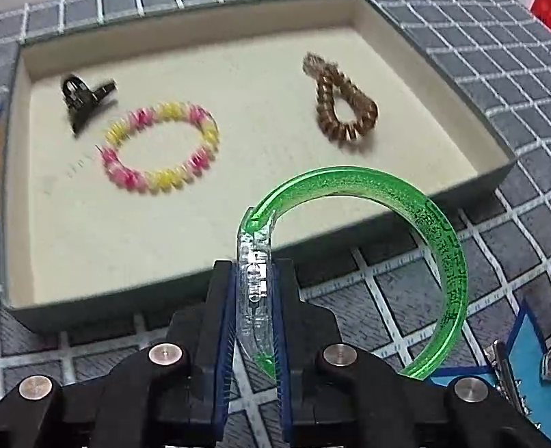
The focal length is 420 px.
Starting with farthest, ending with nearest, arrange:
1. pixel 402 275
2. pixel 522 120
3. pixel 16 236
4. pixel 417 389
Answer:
pixel 522 120 → pixel 402 275 → pixel 16 236 → pixel 417 389

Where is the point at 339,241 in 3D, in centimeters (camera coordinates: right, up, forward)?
(3.1, -0.9, 20.5)

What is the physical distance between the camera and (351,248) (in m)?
0.23

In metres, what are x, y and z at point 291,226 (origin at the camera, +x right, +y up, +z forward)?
(0.009, -0.002, 0.227)

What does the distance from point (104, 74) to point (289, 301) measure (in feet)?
0.83

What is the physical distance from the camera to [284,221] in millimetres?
228

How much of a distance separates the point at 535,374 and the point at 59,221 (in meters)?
0.28

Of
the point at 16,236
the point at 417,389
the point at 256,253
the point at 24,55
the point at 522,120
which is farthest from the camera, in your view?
the point at 522,120

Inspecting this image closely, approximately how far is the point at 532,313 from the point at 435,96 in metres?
0.17

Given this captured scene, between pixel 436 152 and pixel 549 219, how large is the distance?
3.81 inches

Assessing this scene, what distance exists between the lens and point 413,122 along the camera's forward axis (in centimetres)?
28.5

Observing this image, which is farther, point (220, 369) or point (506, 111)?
point (506, 111)

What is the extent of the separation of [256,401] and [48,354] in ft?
0.33

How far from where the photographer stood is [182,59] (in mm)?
296

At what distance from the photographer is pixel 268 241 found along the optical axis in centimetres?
12.7

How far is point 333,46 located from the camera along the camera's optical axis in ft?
1.07

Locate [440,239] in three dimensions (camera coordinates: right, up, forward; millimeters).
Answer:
(58, -7, 141)

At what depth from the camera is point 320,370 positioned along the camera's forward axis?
0.08 metres

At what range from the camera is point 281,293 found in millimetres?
106

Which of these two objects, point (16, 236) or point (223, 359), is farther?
point (16, 236)

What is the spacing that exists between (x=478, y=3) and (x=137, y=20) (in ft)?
1.33

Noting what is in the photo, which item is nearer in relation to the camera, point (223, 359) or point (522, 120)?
point (223, 359)

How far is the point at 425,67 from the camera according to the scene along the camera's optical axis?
0.29 metres
